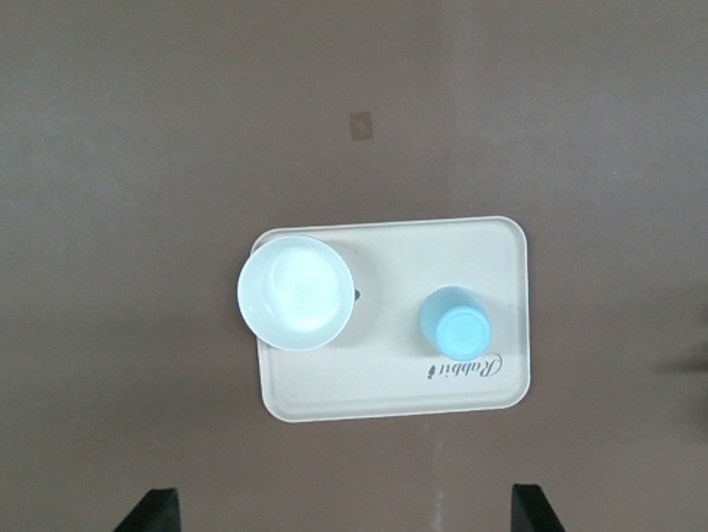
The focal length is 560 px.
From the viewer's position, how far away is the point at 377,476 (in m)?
0.653

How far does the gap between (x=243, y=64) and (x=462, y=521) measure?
0.579m

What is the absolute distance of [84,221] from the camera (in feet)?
2.084

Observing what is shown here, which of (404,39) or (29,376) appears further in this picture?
(29,376)

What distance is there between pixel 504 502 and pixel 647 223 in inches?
14.40

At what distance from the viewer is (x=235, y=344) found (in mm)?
643

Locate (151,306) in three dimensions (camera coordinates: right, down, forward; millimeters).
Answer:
(-227, 46, 642)

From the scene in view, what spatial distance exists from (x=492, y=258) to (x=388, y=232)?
121mm

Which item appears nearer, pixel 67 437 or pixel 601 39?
pixel 601 39

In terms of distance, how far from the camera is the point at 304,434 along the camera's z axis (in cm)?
65.0

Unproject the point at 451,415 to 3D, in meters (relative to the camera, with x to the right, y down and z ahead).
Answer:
(0.114, 0.174, 0.645)

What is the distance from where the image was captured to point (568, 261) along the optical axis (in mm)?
626

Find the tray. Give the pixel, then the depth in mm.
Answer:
[393,390], 642 mm

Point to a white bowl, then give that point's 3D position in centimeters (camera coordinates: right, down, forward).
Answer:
(293, 293), at (-6.6, 3.0, 62.0)

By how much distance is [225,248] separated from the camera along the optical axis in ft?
2.080

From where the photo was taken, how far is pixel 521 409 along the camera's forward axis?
64.2 cm

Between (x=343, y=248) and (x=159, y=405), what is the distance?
278 mm

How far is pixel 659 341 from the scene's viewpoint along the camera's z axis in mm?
631

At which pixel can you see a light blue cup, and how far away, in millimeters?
(453,326), 543 millimeters
